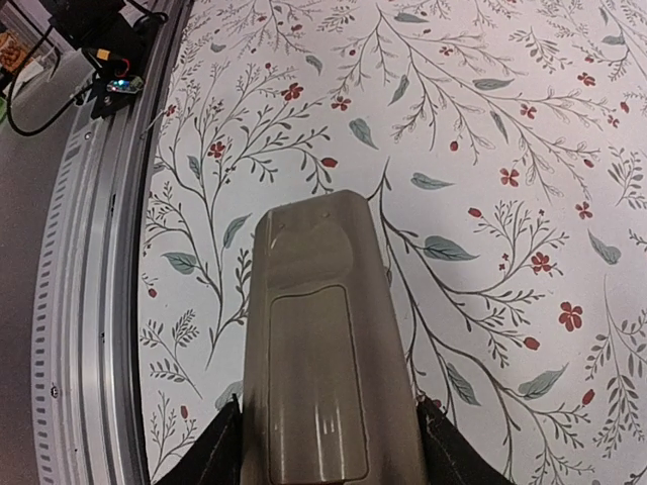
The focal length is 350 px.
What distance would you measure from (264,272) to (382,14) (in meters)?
0.294

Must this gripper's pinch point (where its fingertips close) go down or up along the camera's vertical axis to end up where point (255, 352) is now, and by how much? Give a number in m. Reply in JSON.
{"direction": "up", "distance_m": 0.020}

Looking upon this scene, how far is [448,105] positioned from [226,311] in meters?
0.207

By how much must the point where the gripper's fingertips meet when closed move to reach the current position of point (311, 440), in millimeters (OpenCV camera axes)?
(-4, -5, -21)

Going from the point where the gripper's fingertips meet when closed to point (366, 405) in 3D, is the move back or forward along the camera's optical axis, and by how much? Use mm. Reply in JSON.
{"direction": "back", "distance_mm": 17}

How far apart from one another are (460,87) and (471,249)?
0.422ft

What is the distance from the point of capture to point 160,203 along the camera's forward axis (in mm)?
255

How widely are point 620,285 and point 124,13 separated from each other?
0.743 meters

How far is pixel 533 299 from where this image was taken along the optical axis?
0.166 meters

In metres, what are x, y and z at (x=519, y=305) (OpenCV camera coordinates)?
(0.107, 0.036, 0.167)

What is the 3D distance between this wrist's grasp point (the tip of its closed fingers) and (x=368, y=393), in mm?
23

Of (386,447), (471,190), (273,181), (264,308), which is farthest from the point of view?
(273,181)

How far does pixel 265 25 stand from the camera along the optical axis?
1.035 ft

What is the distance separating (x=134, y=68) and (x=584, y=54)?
18.97 inches

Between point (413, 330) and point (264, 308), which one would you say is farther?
point (413, 330)

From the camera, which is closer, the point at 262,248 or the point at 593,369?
the point at 262,248

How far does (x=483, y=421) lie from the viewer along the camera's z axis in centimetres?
15.0

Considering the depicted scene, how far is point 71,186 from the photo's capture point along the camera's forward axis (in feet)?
0.982

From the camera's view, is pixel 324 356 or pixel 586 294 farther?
pixel 586 294

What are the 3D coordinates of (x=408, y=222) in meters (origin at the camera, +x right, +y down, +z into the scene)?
(0.050, -0.010, 0.200)

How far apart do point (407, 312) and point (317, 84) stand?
190mm

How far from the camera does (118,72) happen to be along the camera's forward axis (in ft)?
1.116

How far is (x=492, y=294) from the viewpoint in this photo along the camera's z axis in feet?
0.568

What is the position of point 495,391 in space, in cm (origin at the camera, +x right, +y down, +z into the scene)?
(9.0, 7.9, 15.4)

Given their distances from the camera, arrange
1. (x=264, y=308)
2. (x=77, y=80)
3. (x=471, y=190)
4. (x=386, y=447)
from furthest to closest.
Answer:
(x=77, y=80)
(x=471, y=190)
(x=264, y=308)
(x=386, y=447)

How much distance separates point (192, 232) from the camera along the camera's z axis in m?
0.235

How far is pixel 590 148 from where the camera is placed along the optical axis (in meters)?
0.186
